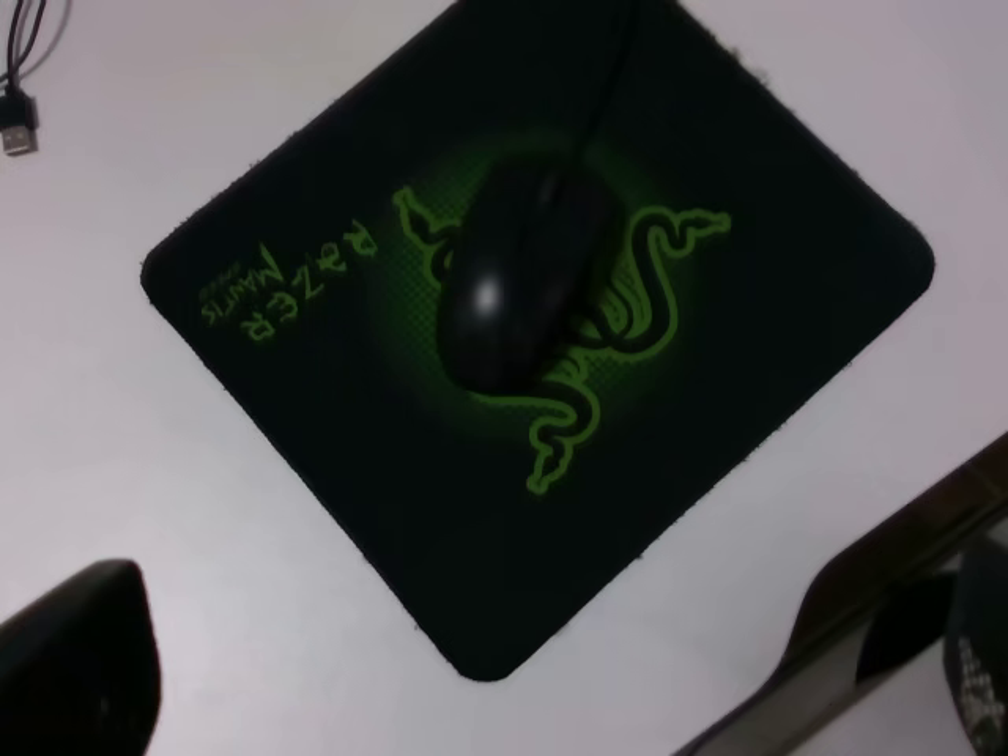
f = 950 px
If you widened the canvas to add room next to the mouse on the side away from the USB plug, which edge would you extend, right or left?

right

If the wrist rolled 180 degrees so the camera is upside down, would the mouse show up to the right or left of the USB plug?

left

